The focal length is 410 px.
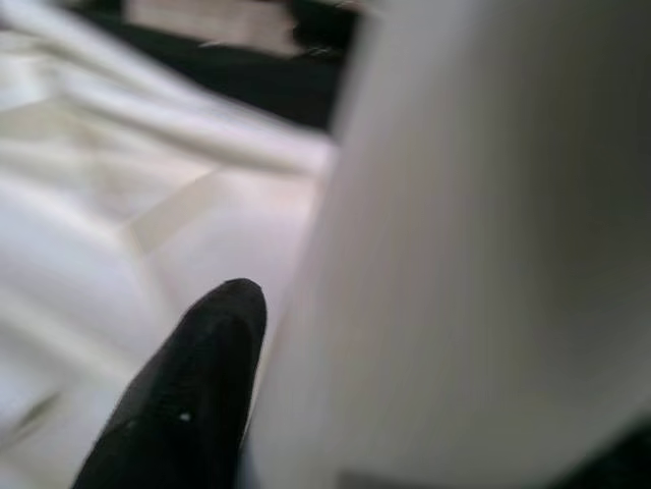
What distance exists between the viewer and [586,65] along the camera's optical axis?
3.53 inches

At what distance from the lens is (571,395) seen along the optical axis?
0.237 feet

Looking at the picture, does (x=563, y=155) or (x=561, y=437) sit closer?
(x=561, y=437)

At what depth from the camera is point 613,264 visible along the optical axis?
76 millimetres

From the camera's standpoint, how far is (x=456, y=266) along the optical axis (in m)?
0.093

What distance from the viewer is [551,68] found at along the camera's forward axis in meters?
0.094

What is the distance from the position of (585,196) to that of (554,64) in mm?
33

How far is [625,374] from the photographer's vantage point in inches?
2.77

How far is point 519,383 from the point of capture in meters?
0.077

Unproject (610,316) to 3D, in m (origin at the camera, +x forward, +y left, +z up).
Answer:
(0.074, -0.051, -0.013)

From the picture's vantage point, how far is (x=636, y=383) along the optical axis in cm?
6.9

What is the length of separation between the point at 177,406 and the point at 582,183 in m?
0.087

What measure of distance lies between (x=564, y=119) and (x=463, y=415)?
0.219 feet

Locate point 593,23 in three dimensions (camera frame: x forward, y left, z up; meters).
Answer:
(0.089, -0.058, 0.047)

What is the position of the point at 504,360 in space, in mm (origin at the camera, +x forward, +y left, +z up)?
(80, -35, -23)

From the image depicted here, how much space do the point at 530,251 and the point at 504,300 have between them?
0.012 metres

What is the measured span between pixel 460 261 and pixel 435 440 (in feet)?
0.123

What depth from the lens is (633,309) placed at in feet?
0.241
